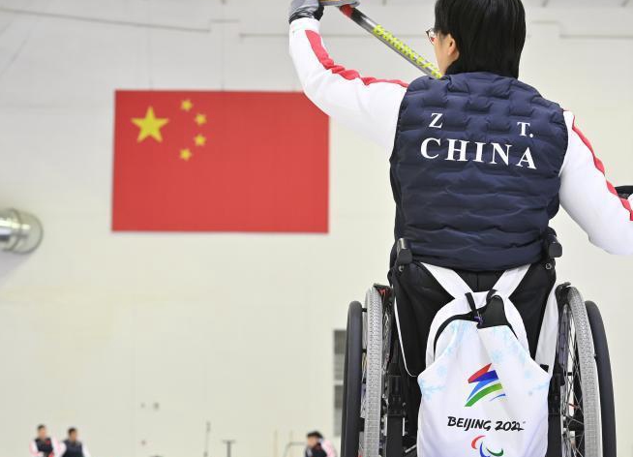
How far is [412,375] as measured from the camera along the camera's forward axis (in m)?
2.94

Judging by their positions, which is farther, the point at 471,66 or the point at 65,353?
the point at 65,353

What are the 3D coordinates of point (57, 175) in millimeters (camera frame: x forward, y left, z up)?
(21600, 5242, 1067)

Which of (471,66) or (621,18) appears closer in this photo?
(471,66)

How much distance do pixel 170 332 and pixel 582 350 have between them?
18508mm

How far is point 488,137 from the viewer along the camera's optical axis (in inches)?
117

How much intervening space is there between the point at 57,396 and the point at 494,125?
744 inches

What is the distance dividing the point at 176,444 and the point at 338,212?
5.55 meters

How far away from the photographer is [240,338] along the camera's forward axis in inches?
823

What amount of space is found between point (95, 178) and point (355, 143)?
17.5 feet

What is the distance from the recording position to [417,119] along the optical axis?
9.79ft

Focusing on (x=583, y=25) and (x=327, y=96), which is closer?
(x=327, y=96)

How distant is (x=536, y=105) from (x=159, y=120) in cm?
1907

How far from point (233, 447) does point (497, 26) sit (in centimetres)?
1821

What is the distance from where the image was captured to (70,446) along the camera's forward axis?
60.0ft

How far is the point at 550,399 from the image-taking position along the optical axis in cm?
298

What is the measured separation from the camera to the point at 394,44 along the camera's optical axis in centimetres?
418

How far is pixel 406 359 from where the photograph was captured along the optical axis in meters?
2.94

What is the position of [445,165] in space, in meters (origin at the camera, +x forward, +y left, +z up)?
(2.93, -0.36, 0.18)

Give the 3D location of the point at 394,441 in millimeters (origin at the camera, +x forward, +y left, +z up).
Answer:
(2856, -211, -574)

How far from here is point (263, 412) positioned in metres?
20.7
